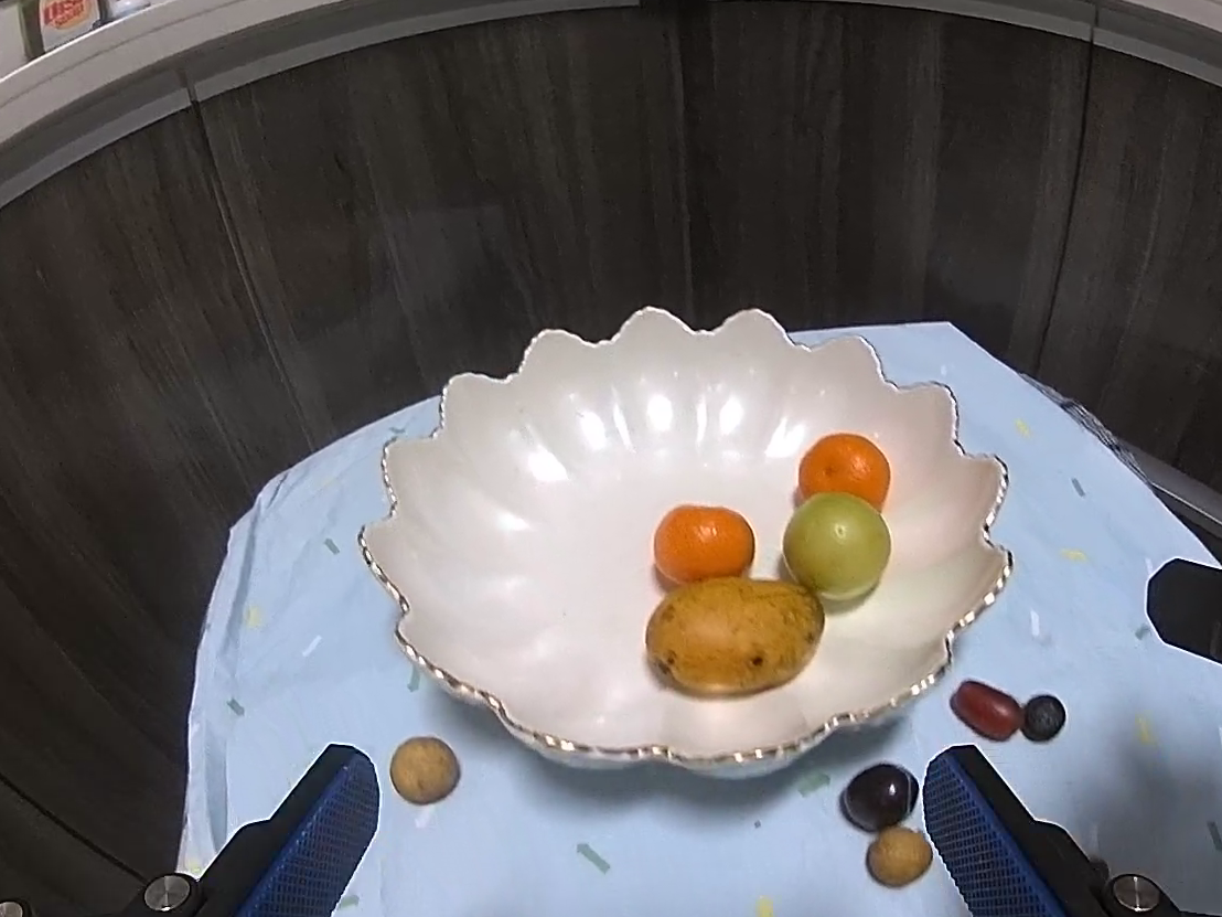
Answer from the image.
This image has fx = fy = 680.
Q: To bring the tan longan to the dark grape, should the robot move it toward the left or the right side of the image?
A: right
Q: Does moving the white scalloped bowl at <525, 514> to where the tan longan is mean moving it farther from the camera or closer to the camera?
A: closer
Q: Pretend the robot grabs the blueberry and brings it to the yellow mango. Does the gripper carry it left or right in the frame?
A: left
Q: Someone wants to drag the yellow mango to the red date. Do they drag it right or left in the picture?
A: right
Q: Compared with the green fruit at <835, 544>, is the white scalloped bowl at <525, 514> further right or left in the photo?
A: left
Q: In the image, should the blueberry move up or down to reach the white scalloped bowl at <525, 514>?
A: up
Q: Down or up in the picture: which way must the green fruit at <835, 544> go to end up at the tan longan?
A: down
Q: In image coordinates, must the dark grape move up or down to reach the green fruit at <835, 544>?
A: up
